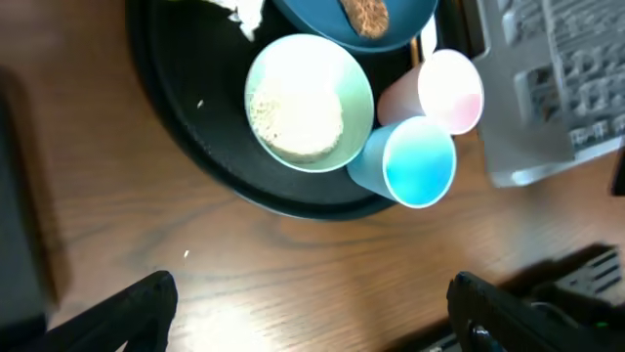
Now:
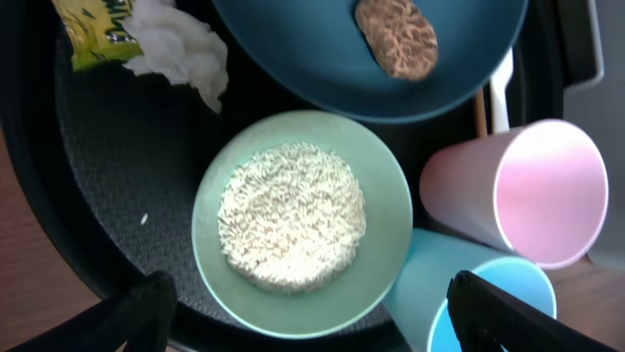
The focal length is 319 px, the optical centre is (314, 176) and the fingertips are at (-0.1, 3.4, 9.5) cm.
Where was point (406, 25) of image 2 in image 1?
[369, 2]
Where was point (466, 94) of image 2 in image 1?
[405, 40]
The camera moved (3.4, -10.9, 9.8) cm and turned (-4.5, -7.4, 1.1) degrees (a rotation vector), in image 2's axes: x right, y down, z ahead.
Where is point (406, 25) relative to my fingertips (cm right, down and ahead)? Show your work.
Match in image 1: (369, 2)
Lens distortion: small
Corrected for the turn = (369, 2) rotated by (4.5, 7.4, -1.1) degrees = (413, -40)
Parallax in y = -40 - 25 = -65 px
Pixels from centre = -40 - 176 = -216 px
Depth = (focal length × move down - pixels from centre × move ahead) / parallax = (319 × (-10.9) - (-216) × 9.8) / (-65) = (-3477.1 - (-2116.8)) / (-65) = -1360.3 / (-65) = 20.9 cm
Right of the camera = (x - centre x) × depth / focal length = (406 - 314) × 20.9 / 319 = 6.0 cm
Down from the camera = (y - centre y) × depth / focal length = (25 - 176) × 20.9 / 319 = -9.9 cm
From the fingertips = (right, down, depth) - fingertips = (6.0, -9.9, 20.9) - (-0.1, 3.4, 9.5) = (6.1, -13.3, 11.4) cm
Between the fingers? no
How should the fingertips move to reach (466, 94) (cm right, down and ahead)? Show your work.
Match in image 1: (405, 40)
Lens distortion: small
Corrected for the turn = (405, 40) rotated by (4.5, 7.4, -1.1) degrees = (453, -1)
Parallax in y = -1 - 94 = -95 px
Pixels from centre = -1 - 176 = -177 px
Depth = (focal length × move down - pixels from centre × move ahead) / parallax = (319 × (-10.9) - (-177) × 9.8) / (-95) = (-3477.1 - (-1734.6)) / (-95) = -1742.5 / (-95) = 18.3 cm
Right of the camera = (x - centre x) × depth / focal length = (466 - 314) × 18.3 / 319 = 8.7 cm
Down from the camera = (y - centre y) × depth / focal length = (94 - 176) × 18.3 / 319 = -4.7 cm
From the fingertips = (right, down, depth) - fingertips = (8.7, -4.7, 18.3) - (-0.1, 3.4, 9.5) = (8.8, -8.1, 8.8) cm
Between the fingers? no
